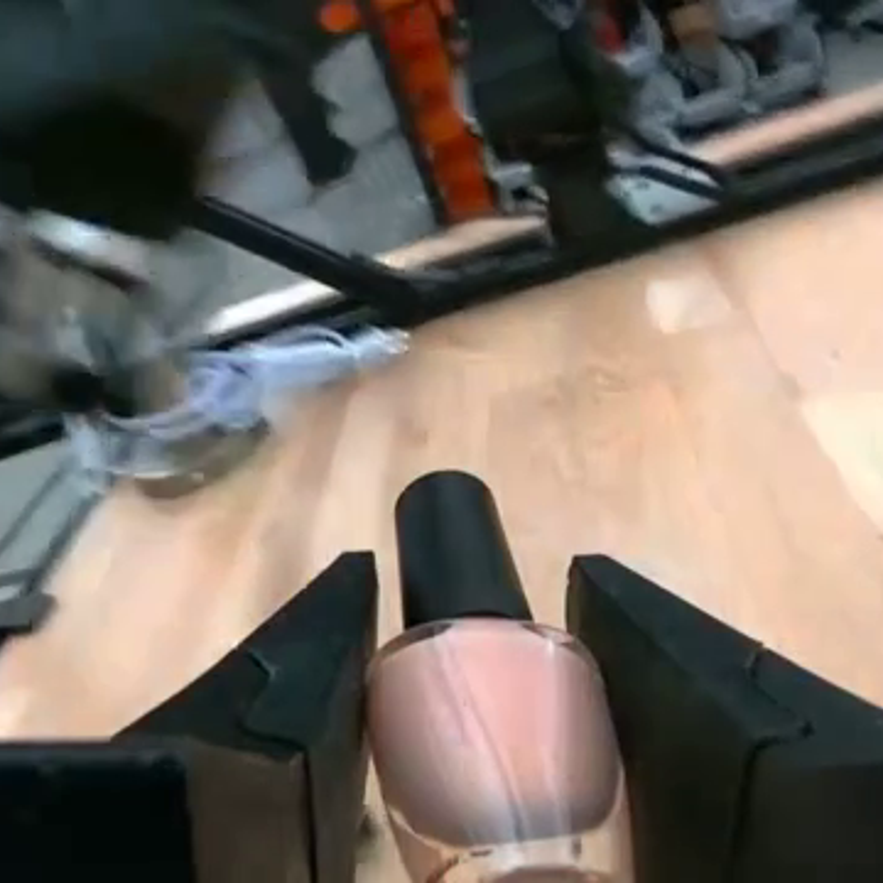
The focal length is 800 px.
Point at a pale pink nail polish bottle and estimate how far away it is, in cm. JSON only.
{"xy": [491, 732], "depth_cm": 8.0}
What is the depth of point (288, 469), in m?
0.471
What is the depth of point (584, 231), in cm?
52.9
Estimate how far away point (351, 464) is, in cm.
44.9
